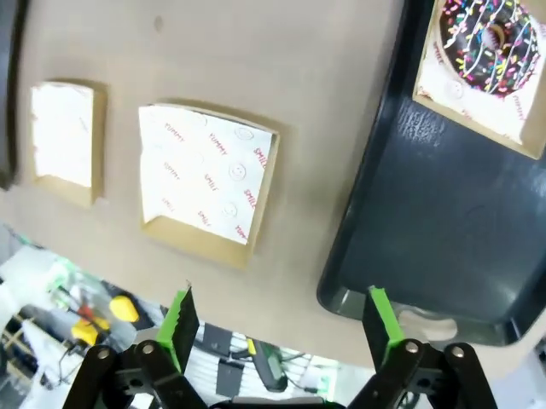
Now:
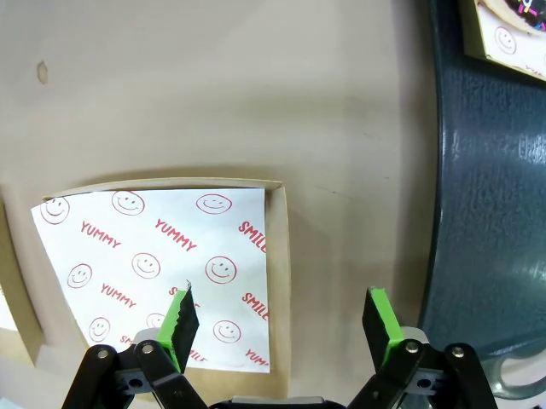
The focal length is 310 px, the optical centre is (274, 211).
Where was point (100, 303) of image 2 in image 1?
[159, 172]
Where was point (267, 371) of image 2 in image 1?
[244, 243]
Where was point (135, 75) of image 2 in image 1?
[219, 49]
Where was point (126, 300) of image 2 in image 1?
[175, 175]
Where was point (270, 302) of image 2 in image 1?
[258, 198]
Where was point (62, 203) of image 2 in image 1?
[159, 109]
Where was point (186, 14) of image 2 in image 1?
[257, 22]
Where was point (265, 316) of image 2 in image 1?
[254, 206]
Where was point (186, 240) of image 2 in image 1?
[223, 149]
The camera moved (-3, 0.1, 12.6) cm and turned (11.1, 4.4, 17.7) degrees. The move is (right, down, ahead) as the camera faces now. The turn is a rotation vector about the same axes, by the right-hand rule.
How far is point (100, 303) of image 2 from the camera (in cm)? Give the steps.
In image 1: (159, 172)
Lens distortion: too large to triangulate
Depth by eye ≈ 16.7 cm
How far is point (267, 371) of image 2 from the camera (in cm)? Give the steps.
In image 1: (244, 243)
Lens distortion: too large to triangulate
Depth by eye ≈ 19.3 cm
